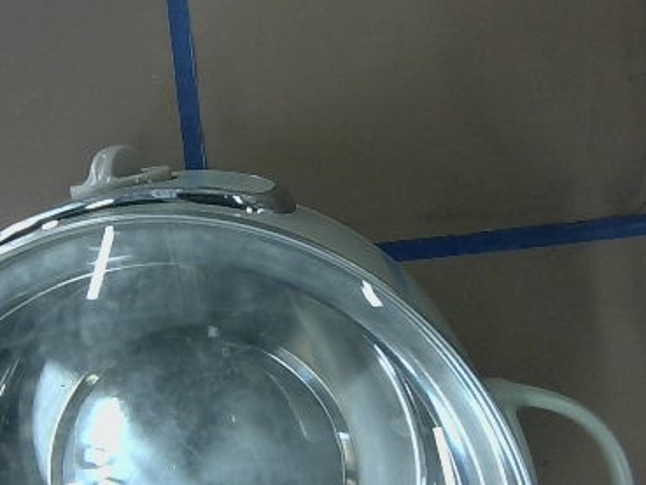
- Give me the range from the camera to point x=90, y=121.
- roughly 38.2cm
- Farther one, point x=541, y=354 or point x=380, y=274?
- point x=541, y=354
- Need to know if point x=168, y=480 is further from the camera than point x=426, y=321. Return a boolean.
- true
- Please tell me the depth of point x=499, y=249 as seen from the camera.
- roughly 38.7cm
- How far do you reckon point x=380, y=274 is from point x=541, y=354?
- roughly 16.0cm
